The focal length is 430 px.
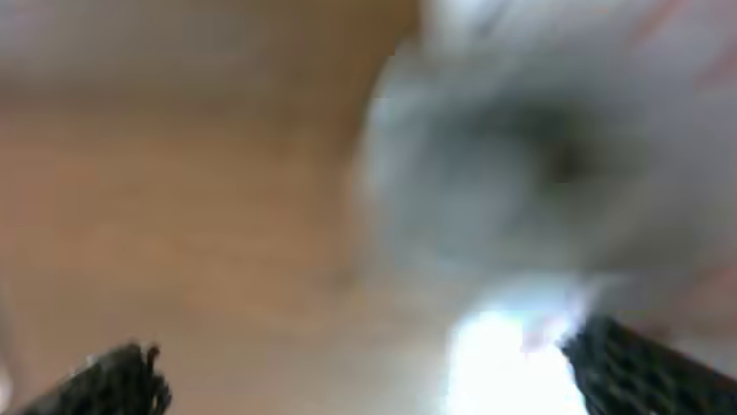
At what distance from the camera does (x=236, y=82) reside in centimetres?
18.5

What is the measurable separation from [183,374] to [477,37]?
0.659 ft

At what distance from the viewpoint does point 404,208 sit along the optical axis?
0.147 m

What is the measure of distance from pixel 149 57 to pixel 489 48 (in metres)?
0.174

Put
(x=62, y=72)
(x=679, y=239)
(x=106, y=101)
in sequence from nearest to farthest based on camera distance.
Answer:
1. (x=679, y=239)
2. (x=106, y=101)
3. (x=62, y=72)

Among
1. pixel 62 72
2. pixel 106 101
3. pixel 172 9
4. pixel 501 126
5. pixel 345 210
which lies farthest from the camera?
pixel 62 72

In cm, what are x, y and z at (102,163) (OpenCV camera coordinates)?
(-15.4, -2.5, 24.1)

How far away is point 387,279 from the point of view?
15.1cm

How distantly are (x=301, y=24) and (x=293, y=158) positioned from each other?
0.052 metres

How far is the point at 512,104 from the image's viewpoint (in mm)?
128

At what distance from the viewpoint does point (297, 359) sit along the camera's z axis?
17.3cm

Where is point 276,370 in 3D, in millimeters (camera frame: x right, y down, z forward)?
(-39, 69, 179)

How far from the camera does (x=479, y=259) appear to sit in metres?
0.135

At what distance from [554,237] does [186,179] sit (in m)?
0.163

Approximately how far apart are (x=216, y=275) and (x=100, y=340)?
0.116 metres

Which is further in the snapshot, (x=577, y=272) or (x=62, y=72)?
(x=62, y=72)

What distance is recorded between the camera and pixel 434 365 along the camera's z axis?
0.143 metres

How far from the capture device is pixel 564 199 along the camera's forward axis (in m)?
0.122

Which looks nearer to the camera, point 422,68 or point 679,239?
point 679,239

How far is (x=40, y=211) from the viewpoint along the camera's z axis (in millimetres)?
283

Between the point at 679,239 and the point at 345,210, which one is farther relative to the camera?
the point at 345,210

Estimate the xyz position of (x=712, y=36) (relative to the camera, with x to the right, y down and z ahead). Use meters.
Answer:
(0.081, -0.040, 0.105)

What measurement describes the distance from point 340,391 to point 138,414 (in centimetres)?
8.6
